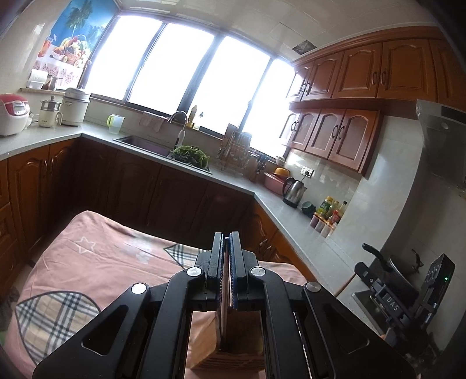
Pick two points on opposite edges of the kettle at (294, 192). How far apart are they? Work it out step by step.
Physical size ≈ 19.2 cm
Edge pixels: (282, 186), (302, 196)
Size in pixels = sqrt((302 - 282)^2 + (196 - 186)^2) = 22 px
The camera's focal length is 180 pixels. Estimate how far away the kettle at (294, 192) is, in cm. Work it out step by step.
Distance = focal length * physical size / size in pixels = 180 * 19.2 / 22 = 157.1 cm
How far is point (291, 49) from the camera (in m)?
1.33
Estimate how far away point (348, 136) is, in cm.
92.1
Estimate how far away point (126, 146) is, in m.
1.08
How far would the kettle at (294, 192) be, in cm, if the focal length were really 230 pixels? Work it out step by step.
Distance = focal length * physical size / size in pixels = 230 * 19.2 / 22 = 200.7 cm
